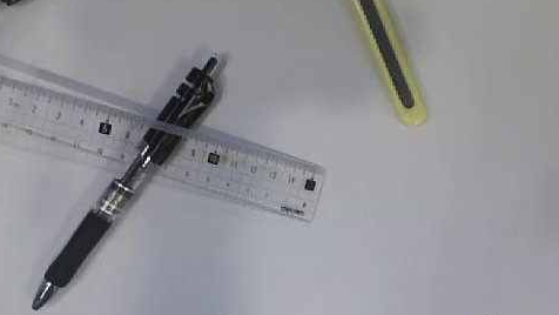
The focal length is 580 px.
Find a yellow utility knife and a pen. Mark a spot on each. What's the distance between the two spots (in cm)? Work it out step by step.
Yellow utility knife: at (378, 28), depth ≈ 28.9 cm
Pen: at (193, 99), depth ≈ 27.8 cm
Offset in the image plane ≈ 9.7 cm
Depth offset = 28.9 - 27.8 = 1.1 cm
Distance = √(offset in the image plane² + depth offset²) = √(9.7² + 1.1²) = 9.8 cm
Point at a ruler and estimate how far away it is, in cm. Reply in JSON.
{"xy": [24, 114], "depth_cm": 26.0}
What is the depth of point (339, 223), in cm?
30.2
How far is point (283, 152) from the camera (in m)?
0.294
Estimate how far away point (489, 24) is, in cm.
30.3
